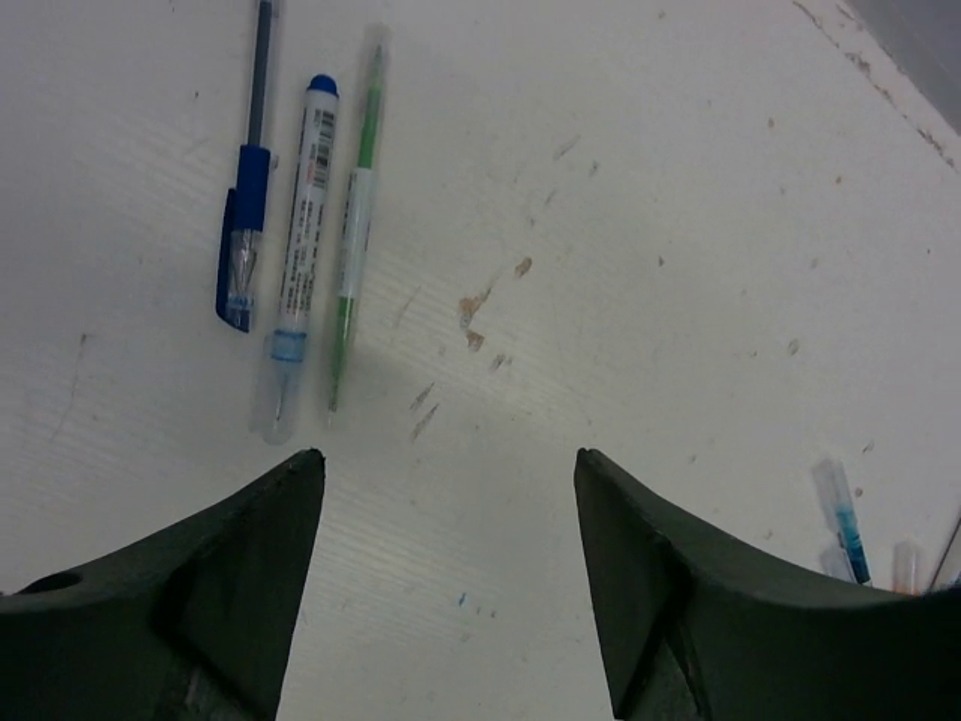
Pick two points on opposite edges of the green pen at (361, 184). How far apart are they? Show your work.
Actual size ≈ 14.3 cm
Edge pixels: (332, 412), (380, 41)
Size in the image = √((380 - 332)² + (412 - 41)²) = 374 px
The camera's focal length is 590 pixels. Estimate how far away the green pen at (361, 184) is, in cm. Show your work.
Depth = focal length × actual size / size in the image = 590 × 14.3 / 374 = 22.6 cm
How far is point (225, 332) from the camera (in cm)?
21.5
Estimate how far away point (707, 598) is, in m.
0.07
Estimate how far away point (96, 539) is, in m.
0.21
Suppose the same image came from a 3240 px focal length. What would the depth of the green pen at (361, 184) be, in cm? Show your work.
Depth = focal length × actual size / size in the image = 3240 × 14.3 / 374 = 123.9 cm
